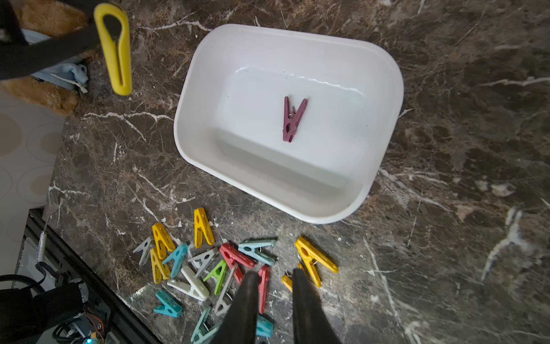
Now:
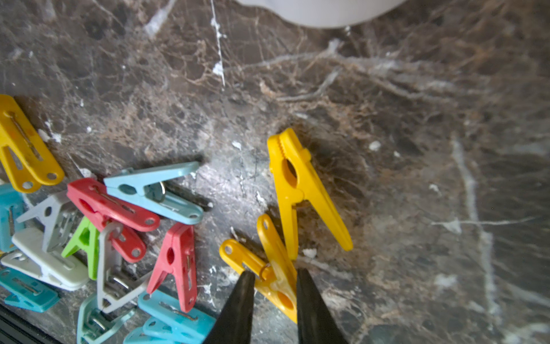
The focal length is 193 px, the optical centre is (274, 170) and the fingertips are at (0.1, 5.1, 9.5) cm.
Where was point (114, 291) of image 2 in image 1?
[226, 301]
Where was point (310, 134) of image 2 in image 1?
[317, 233]
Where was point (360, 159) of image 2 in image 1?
[335, 243]
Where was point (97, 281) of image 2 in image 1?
[221, 294]
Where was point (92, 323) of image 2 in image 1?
[202, 326]
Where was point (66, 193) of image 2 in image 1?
[219, 249]
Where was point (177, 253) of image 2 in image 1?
[263, 279]
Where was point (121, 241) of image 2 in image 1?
[237, 273]
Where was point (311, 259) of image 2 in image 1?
[320, 286]
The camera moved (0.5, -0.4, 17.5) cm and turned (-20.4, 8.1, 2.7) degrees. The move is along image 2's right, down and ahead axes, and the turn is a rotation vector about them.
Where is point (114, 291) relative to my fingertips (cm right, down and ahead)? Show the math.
Match in image 1: (226, 301)
Lens distortion: small
Corrected for the turn = (226, 301) rotated by (20.4, -8.1, -2.7) degrees = (210, 223)
Shift in x = 210 - 114 = 96 px
Pixels from centre = 210 - 274 = -64 px
Depth = (focal length * move right - pixels from centre * move ahead) / shift = (193 * 0.5 - (-64) * 17.5) / 96 = (96.5 - (-1120)) / 96 = 1216.5 / 96 = 12.7 cm
Right of the camera ≈ -10.6 cm
Down from the camera ≈ 7.4 cm
Offset = (right, down, depth) - fingertips = (-10.6, 7.4, 12.7) - (0.1, 5.1, 9.5) = (-10.7, 2.3, 3.2) cm
If I closed now, would that point be between the fingertips? no
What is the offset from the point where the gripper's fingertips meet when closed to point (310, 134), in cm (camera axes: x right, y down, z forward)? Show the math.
Match in image 1: (317, 233)
Lens distortion: small, but non-square pixels can throw off triangulation
Estimated depth ≈ 8.4 cm
Right of the camera = (x - centre x) * depth / focal length = (310 - 274) * 8.4 / 193 = 1.6 cm
Down from the camera = (y - centre y) * depth / focal length = (134 - 170) * 8.4 / 193 = -1.6 cm
Offset = (right, down, depth) - fingertips = (1.6, -1.6, 8.4) - (0.1, 5.1, 9.5) = (1.5, -6.7, -1.1) cm
If I closed now, would that point be between the fingertips? no
